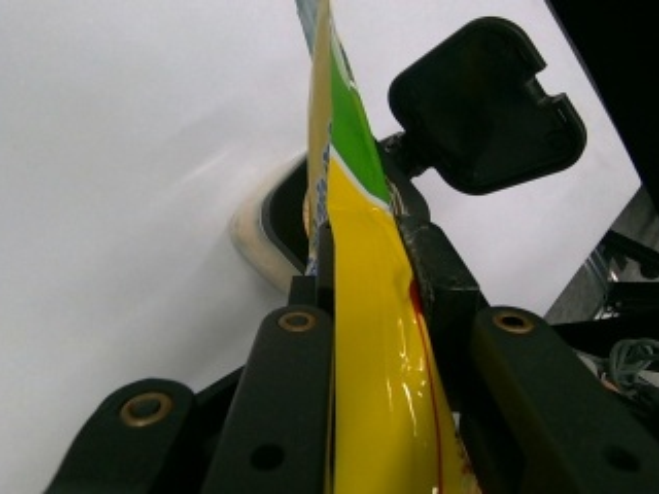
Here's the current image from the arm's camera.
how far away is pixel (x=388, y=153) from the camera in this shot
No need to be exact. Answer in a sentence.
From the viewpoint of this photo, pixel (x=388, y=153) is 231 mm away.
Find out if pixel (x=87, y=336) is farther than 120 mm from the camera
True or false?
True
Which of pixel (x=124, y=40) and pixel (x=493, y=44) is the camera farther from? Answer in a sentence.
Of pixel (x=124, y=40) and pixel (x=493, y=44), the more distant from the viewpoint is pixel (x=124, y=40).
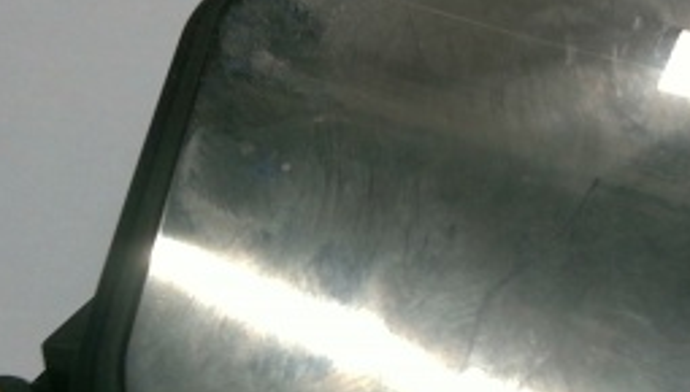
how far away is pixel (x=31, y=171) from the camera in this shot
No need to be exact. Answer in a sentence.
From the viewpoint of this photo, pixel (x=31, y=171) is 181 mm away.
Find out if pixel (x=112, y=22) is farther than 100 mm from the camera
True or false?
True
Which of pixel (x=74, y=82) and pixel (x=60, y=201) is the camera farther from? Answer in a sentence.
Of pixel (x=74, y=82) and pixel (x=60, y=201), the more distant from the viewpoint is pixel (x=74, y=82).
